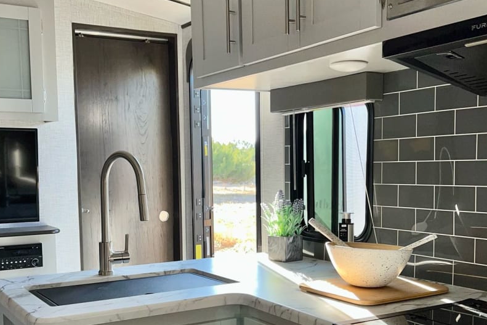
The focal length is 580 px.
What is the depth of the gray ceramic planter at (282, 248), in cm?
262.7
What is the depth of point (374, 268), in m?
1.938
